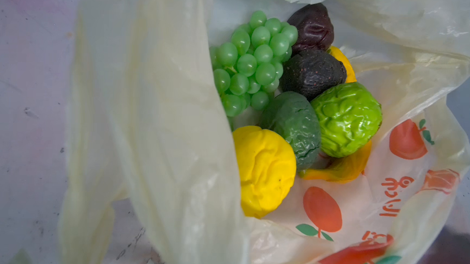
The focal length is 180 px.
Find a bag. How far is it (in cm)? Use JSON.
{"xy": [412, 16], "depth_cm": 15.1}
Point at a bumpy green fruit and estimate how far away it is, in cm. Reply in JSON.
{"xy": [347, 109], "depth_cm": 15.5}
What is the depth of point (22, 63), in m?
0.142
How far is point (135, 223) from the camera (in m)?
0.142
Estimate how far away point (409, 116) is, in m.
0.178
